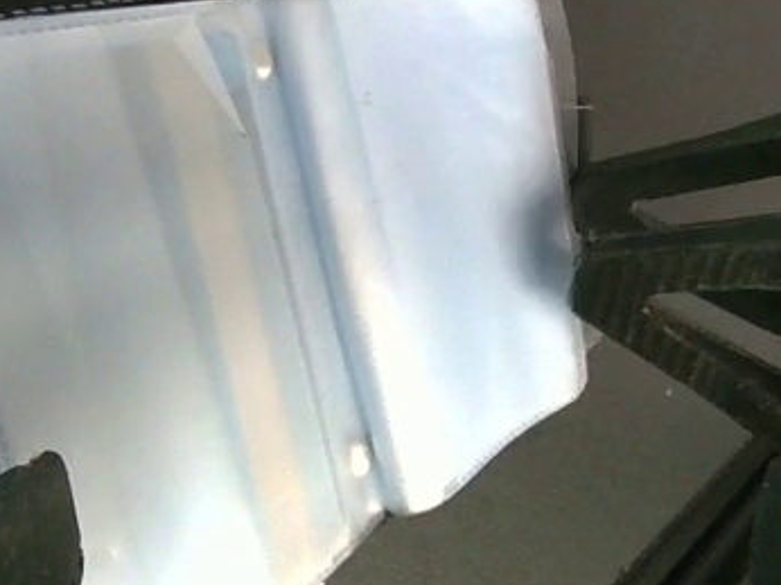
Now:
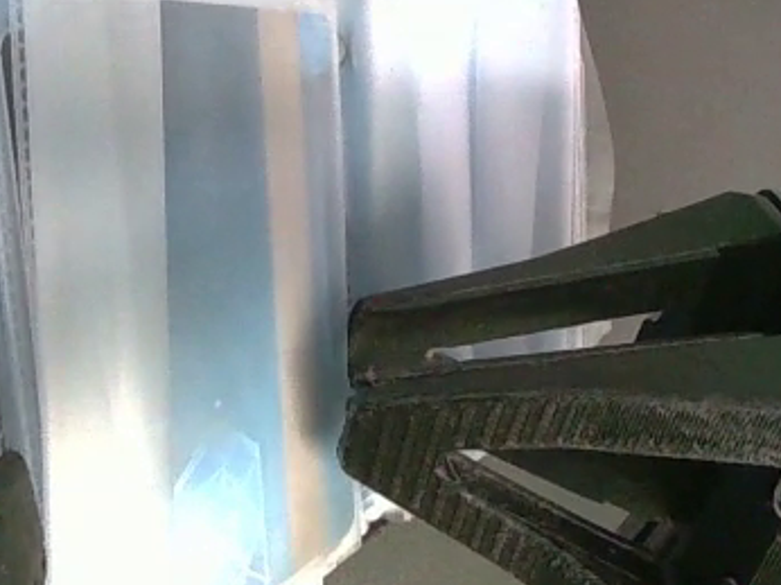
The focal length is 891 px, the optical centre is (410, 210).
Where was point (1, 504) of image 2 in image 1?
on the gripper
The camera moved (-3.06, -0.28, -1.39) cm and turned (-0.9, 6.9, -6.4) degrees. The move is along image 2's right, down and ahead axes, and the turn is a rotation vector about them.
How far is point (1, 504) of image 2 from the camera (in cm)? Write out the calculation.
Same point in image 1: it moves with the camera, so can't triangulate
Estimated depth ~ 8.6 cm
